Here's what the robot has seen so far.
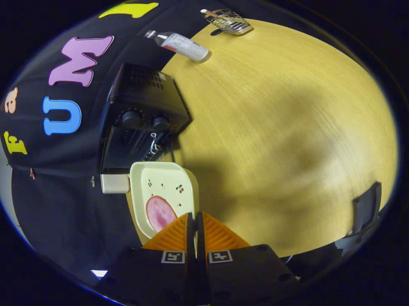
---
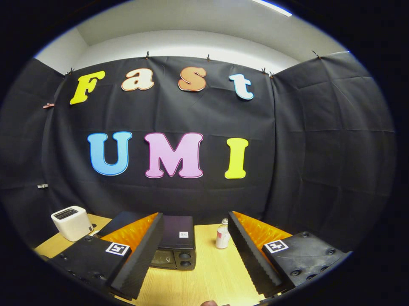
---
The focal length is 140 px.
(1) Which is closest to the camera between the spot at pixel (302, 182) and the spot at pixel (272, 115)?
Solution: The spot at pixel (302, 182).
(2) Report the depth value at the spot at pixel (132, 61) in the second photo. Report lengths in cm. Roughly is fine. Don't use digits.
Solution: Eighty-three centimetres.
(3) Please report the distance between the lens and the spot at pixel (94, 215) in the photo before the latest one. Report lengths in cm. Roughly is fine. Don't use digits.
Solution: Sixty-eight centimetres.
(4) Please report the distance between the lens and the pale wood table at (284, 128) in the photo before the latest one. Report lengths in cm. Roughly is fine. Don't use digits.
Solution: Eighteen centimetres.
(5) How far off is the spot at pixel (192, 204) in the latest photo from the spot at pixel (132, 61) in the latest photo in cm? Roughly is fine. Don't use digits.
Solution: One hundred forty-three centimetres.
